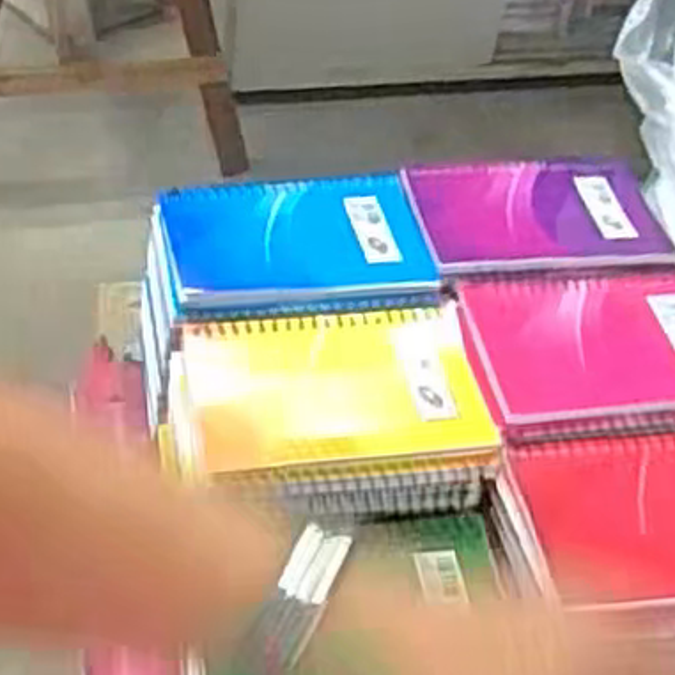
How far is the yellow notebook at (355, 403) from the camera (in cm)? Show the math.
Edge pixels: (169, 412), (481, 387)
Actual span ≈ 14.4 cm
Span in pixels = √((481 − 169)² + (412 − 387)²) = 313 px
Focal length ≈ 1190 px
Depth = focal length × actual span ÷ span in pixels = 1190 × 14.4 ÷ 313 = 54.7 cm
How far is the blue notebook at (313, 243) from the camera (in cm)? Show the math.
Edge pixels: (153, 251), (425, 236)
Actual span ≈ 14.1 cm
Span in pixels = √((425 − 153)² + (251 − 236)²) = 272 px
Depth = focal length × actual span ÷ span in pixels = 1190 × 14.1 ÷ 272 = 61.7 cm
